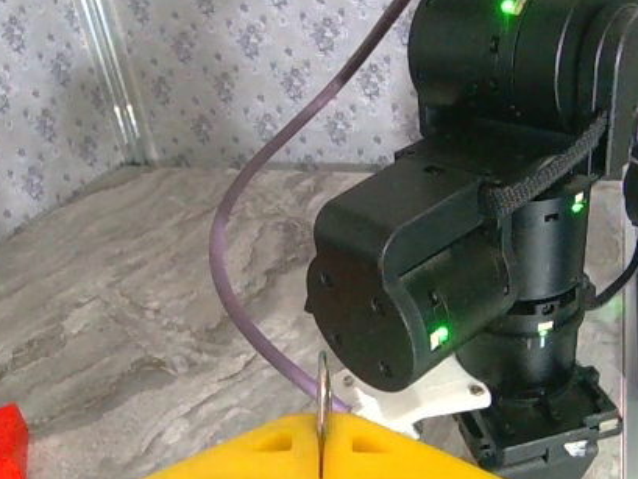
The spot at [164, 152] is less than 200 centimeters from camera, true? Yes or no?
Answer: yes
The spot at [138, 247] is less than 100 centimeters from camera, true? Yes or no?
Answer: yes
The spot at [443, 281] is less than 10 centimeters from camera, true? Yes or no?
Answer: no
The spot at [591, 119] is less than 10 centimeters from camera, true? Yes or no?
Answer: no
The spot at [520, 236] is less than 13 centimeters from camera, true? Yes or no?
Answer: no
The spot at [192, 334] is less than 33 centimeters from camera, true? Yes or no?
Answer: no
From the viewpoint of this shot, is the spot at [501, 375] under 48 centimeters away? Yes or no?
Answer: yes
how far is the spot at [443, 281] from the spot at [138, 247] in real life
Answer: roughly 55.3 centimeters
